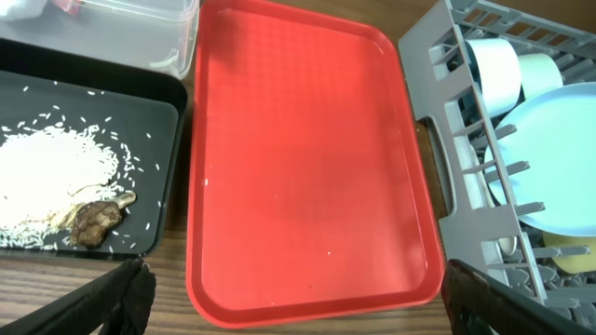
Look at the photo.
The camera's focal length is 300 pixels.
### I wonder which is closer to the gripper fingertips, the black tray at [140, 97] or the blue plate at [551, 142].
The black tray

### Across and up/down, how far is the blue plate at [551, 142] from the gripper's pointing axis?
0.330m to the right, 0.069m down

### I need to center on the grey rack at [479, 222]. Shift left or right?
Right

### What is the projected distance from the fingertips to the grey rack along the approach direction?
Approximately 0.224m

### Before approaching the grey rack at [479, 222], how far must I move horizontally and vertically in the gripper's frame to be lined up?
0.216m to the right, 0.145m down

